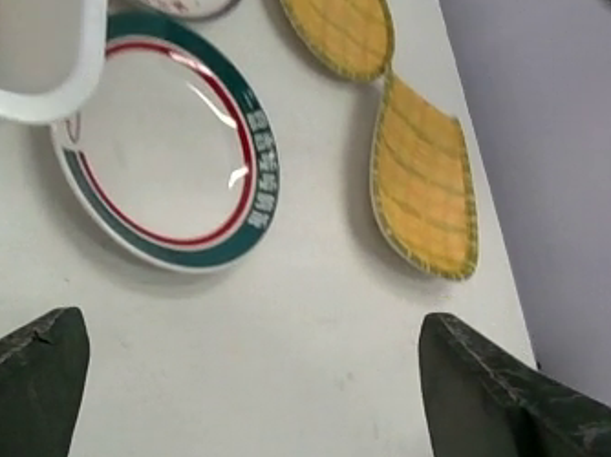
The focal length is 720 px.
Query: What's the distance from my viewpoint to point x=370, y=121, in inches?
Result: It's about 29.2 in away.
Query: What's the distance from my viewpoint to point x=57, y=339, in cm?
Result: I'd say 12.9 cm.
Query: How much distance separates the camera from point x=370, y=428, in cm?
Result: It's roughly 61.4 cm from the lens.
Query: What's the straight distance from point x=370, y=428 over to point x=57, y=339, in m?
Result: About 0.518 m apart.
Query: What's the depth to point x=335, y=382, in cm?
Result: I'd say 59.8 cm.
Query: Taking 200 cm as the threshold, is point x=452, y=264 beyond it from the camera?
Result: Nope.
